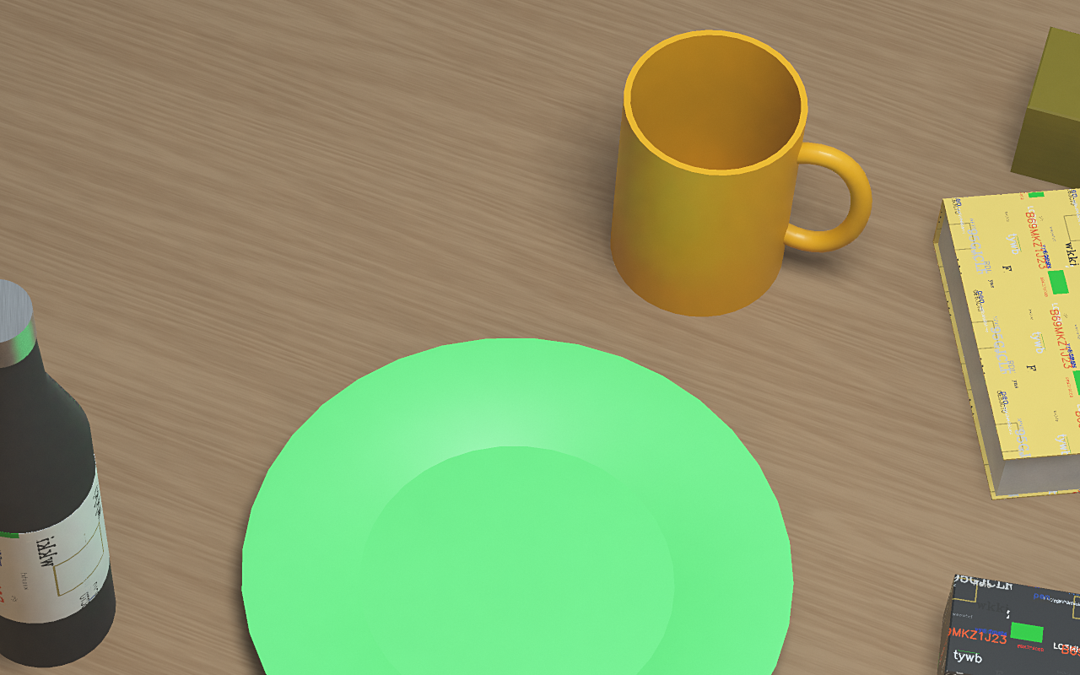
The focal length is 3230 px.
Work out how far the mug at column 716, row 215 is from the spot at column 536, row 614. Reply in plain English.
The vector from the mug at column 716, row 215 to the spot at column 536, row 614 has a length of 0.20 m.

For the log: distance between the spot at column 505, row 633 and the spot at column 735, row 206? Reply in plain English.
The segment joining the spot at column 505, row 633 and the spot at column 735, row 206 has a length of 0.22 m.

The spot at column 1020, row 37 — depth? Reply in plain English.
From where the picture was taken, the spot at column 1020, row 37 is about 1.63 m away.

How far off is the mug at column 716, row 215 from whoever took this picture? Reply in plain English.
The camera is separated from the mug at column 716, row 215 by 1.46 m.

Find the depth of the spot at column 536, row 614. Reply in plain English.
From the look of it, the spot at column 536, row 614 is 1.43 m from the camera.

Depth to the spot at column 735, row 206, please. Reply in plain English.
From where the picture was taken, the spot at column 735, row 206 is about 1.45 m away.

